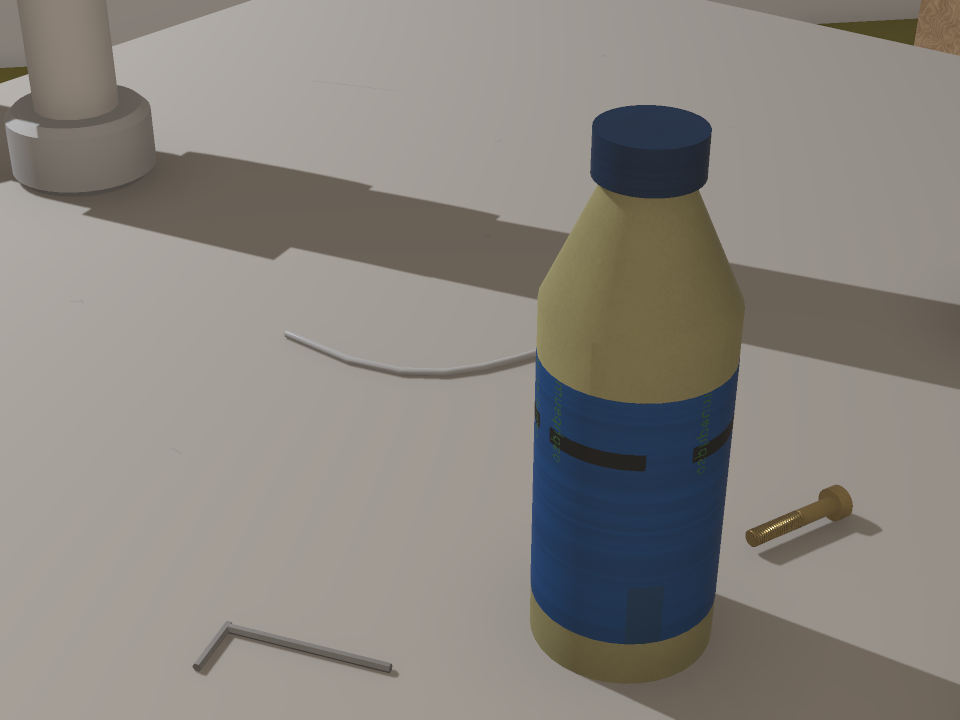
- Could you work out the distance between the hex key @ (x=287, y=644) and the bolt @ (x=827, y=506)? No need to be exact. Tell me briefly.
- Just about 183 mm.
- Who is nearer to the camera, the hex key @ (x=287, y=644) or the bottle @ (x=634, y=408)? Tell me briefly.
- Closer: the bottle
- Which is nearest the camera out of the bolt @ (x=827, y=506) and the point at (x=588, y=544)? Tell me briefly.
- The point at (x=588, y=544) is closer.
